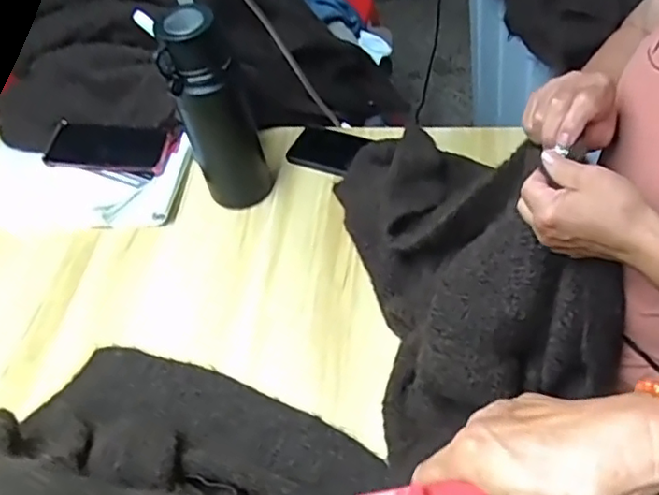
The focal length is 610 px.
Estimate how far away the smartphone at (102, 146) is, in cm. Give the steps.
Edge pixels: (48, 146), (172, 154)
Actual span parallel to the image plane ≈ 17.5 cm
Span in pixels = √((172 - 48)² + (154 - 146)²) = 124 px
Distance = focal length × actual span / span in pixels = 610 × 17.5 / 124 = 86.1 cm
